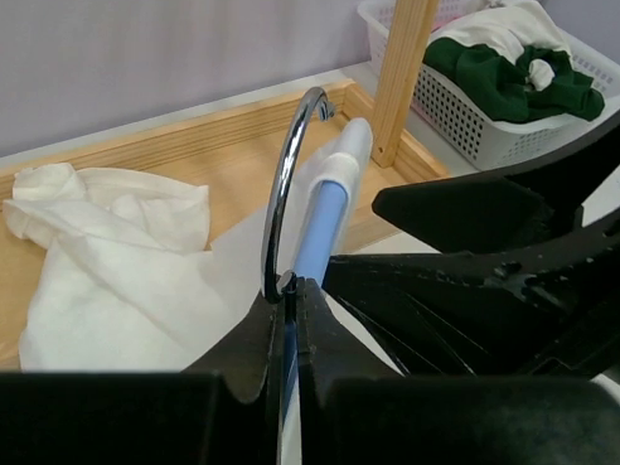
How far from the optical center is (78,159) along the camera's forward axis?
1.813 feet

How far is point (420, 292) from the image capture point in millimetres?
175

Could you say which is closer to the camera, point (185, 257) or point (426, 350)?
point (426, 350)

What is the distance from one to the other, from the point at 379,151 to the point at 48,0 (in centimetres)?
41.8

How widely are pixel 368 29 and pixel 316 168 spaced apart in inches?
22.86

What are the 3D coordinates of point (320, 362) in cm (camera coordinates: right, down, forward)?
(0.2, 2.2, 8.4)

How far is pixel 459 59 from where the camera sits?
594 millimetres

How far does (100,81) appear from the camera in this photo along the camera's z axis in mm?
616

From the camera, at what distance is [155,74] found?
2.133 feet

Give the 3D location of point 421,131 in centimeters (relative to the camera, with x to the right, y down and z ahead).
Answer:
(16.0, -14.5, 70.6)

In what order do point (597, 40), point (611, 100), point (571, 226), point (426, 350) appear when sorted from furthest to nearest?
point (597, 40) → point (611, 100) → point (571, 226) → point (426, 350)

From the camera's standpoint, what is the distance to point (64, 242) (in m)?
0.437

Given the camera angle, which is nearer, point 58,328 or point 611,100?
point 58,328

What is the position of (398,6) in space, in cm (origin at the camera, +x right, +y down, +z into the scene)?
(9.3, -23.7, 51.2)

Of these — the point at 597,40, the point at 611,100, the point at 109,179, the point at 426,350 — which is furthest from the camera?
the point at 597,40

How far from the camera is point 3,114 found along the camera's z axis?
579 mm

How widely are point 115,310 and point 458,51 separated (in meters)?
0.499

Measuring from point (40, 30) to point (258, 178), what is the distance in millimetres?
295

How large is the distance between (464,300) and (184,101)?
2.038 ft

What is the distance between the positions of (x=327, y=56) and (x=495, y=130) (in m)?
0.331

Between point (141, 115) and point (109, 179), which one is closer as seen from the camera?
point (109, 179)

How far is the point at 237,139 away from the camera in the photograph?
2.123ft

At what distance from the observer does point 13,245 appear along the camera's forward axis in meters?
0.512
